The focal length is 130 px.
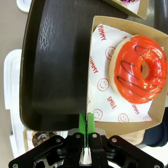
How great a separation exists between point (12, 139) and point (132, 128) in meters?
0.391

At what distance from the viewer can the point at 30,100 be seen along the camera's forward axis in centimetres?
16.5

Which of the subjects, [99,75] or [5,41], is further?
[5,41]

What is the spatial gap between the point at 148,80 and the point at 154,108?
0.076m

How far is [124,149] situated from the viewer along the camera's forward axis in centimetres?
8.4

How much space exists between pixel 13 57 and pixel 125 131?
331mm

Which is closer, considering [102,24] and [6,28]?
[102,24]

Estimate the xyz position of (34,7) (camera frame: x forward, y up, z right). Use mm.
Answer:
(127, 94, -60)

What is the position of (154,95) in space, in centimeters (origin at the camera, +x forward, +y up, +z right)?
(14.3, -1.4, 9.0)

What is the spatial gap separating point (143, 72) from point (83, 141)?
11.2 centimetres

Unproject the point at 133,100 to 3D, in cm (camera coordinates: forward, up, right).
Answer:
(14.0, -1.9, 5.8)

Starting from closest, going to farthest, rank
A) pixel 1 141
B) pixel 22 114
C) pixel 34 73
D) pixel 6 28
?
pixel 22 114, pixel 34 73, pixel 6 28, pixel 1 141

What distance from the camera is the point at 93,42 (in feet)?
0.474

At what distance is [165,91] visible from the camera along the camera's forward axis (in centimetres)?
16.8

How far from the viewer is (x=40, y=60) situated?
0.544 ft

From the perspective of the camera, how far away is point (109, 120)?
0.168 meters

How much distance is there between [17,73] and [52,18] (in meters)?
0.244

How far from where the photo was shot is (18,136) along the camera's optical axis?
1.240ft

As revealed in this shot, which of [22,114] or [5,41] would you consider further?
[5,41]

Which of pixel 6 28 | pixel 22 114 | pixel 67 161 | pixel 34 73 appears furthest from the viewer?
pixel 6 28

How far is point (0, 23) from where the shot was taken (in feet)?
0.966

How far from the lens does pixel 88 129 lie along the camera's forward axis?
0.378ft

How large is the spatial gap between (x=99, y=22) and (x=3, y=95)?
1.185ft
